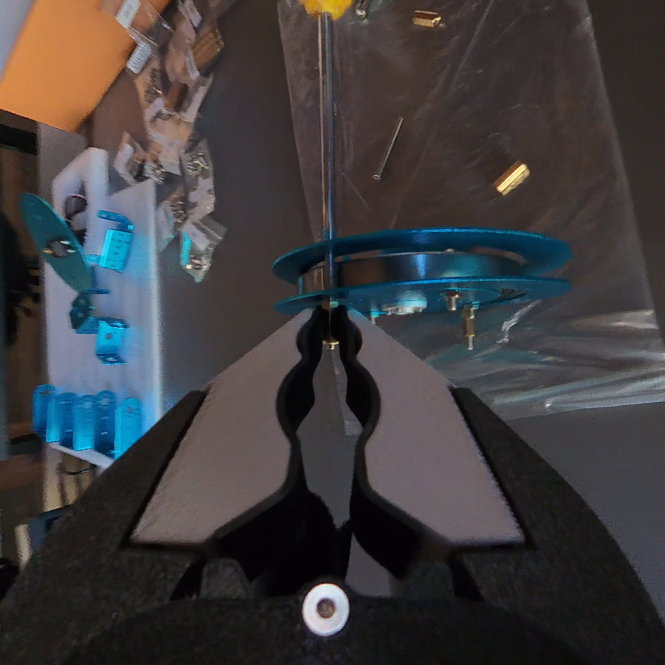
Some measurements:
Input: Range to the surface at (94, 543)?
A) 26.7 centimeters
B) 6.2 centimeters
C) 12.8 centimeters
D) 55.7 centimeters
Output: B
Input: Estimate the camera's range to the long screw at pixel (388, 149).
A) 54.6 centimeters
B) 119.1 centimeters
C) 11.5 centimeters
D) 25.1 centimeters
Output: D
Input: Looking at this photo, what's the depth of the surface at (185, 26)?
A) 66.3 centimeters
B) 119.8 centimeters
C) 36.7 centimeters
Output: C
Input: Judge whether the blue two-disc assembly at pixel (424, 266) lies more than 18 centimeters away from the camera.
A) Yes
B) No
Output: B
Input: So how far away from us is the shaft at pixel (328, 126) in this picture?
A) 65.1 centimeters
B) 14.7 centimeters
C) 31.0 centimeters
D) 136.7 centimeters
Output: B
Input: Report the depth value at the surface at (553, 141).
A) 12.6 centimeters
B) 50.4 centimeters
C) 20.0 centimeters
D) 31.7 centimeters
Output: C
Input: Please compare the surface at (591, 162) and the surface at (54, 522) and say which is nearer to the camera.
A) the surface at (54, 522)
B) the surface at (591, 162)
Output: B
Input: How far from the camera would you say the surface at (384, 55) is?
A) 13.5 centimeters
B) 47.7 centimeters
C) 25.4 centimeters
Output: C
